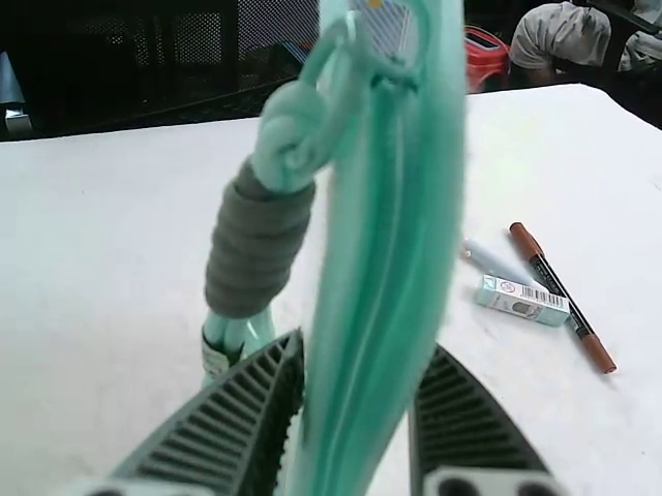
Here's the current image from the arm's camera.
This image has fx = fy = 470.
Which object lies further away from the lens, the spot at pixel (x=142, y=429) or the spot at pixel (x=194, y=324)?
The spot at pixel (x=194, y=324), by depth.
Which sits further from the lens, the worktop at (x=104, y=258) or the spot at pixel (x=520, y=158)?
That's the spot at pixel (x=520, y=158).
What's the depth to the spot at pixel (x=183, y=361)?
The camera is 0.264 m from the spot at pixel (x=183, y=361).
